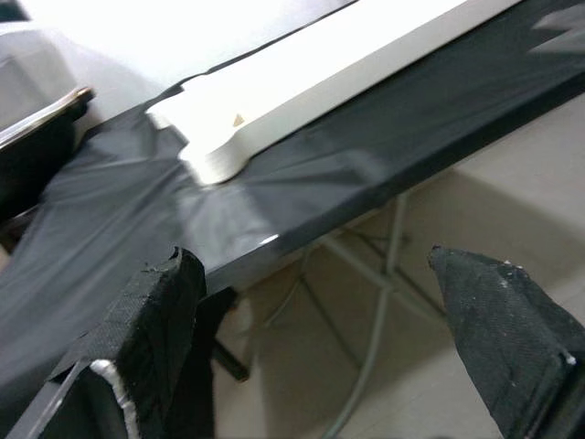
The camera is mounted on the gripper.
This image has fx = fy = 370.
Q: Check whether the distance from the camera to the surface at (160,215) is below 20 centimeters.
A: no
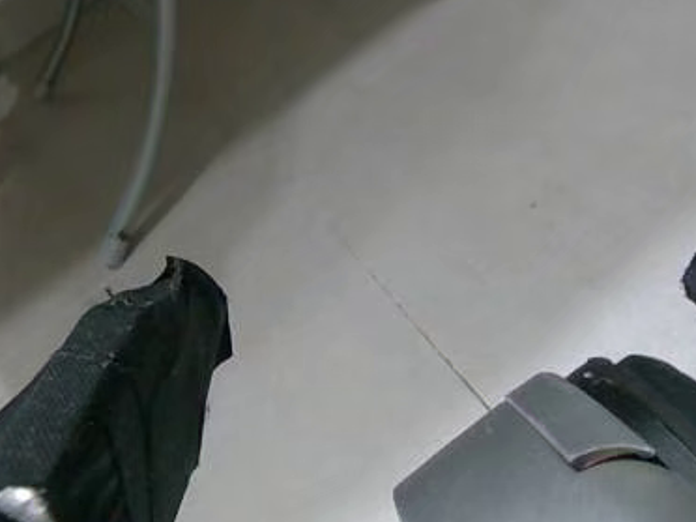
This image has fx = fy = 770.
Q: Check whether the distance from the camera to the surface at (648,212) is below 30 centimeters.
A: no
